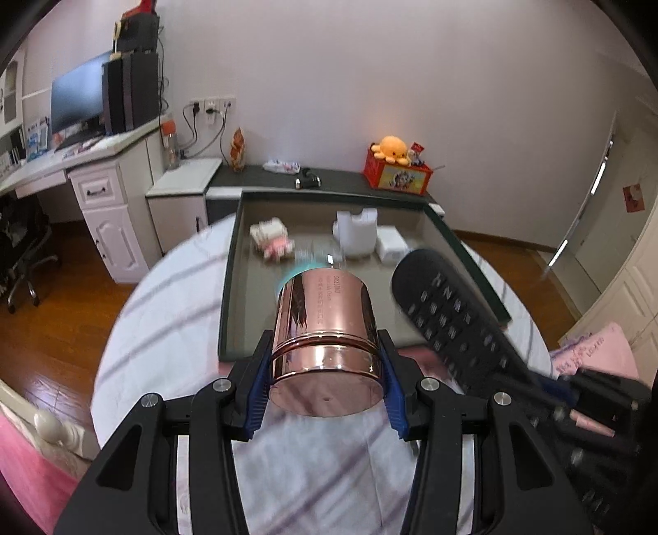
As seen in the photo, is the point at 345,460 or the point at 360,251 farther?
the point at 360,251

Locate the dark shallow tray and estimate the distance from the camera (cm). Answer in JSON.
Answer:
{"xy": [228, 288], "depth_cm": 20.9}

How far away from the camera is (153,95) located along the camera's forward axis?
0.783 m

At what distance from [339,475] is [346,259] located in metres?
0.245

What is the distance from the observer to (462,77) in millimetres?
977

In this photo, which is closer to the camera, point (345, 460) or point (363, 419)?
point (345, 460)

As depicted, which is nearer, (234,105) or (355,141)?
(234,105)

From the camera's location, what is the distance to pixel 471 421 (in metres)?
0.060

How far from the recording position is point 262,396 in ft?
0.273

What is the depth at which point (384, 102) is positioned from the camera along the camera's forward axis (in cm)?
110.8

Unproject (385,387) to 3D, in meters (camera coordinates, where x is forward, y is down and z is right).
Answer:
(0.088, 0.044, 0.024)

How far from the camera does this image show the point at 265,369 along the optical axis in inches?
3.47

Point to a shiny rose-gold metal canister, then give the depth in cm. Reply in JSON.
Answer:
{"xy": [325, 329], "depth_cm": 8.8}

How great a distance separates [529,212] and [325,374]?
2.594 m

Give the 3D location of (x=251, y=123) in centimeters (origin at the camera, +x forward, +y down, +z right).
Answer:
(111.9, -76.4, -37.0)

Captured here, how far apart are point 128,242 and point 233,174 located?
620 mm

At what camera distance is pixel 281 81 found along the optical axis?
3.223 ft

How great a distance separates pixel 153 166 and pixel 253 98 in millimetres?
591

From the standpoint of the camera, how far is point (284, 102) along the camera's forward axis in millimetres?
1066
